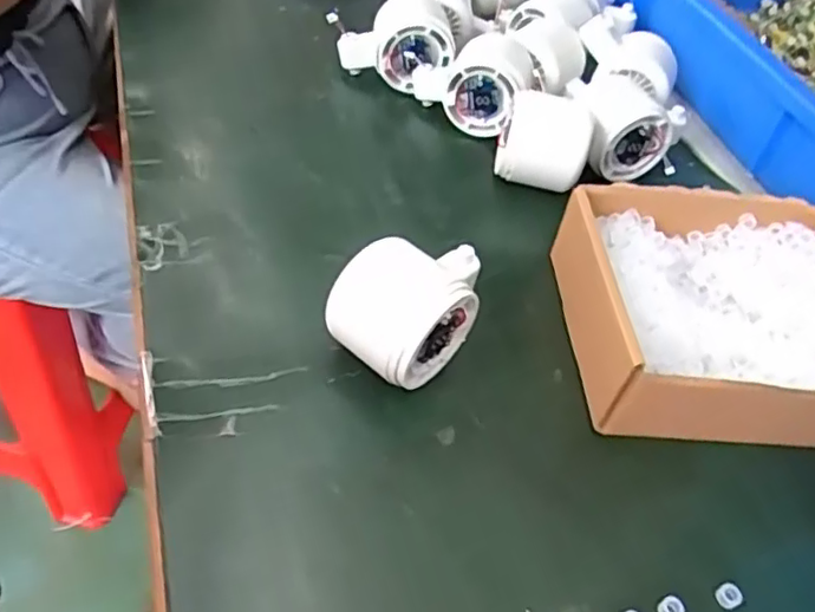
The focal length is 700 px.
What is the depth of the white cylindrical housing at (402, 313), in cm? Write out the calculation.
Opposite edges: (324, 310), (479, 310)
True span ≈ 7.6 cm
Span in the image = 479 − 324 = 155 px
Distance = focal length × true span / span in the image = 700 × 7.6 / 155 = 34.3 cm
